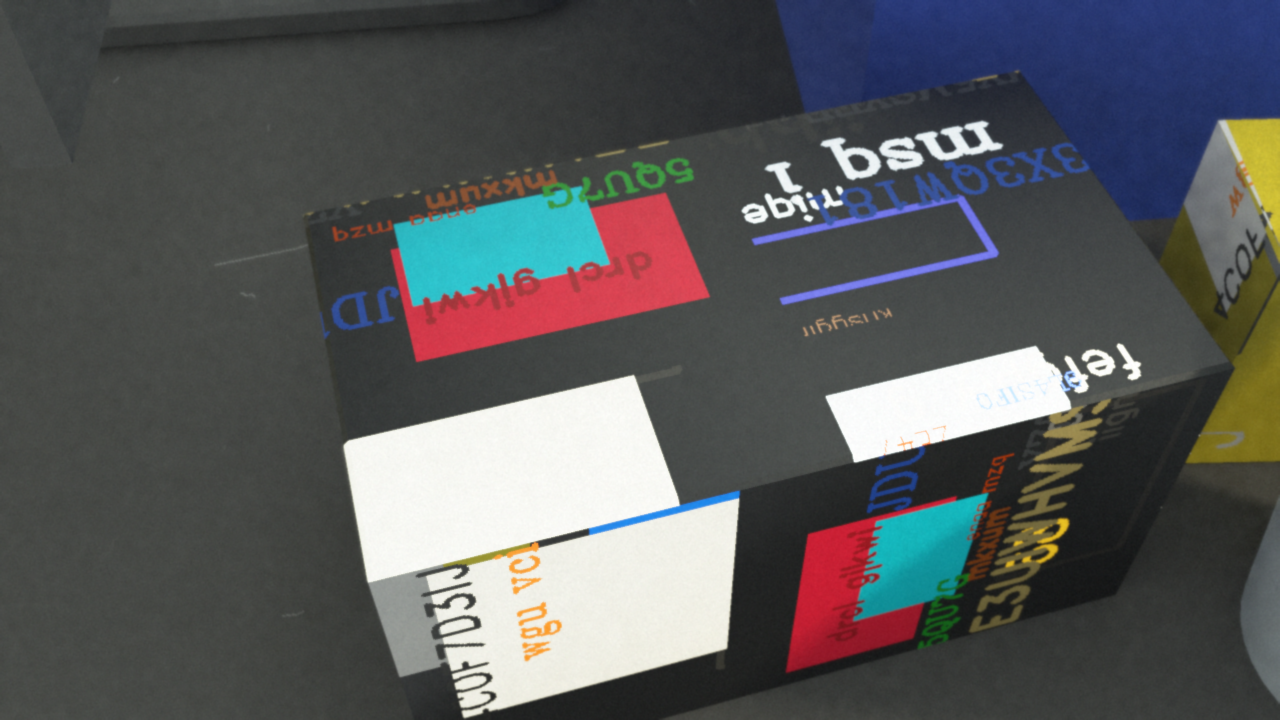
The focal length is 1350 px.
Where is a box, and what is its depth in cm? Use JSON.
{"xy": [751, 403], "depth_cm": 19.2}
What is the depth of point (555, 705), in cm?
21.8
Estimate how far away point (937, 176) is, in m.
0.221
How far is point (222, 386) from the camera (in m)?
0.281
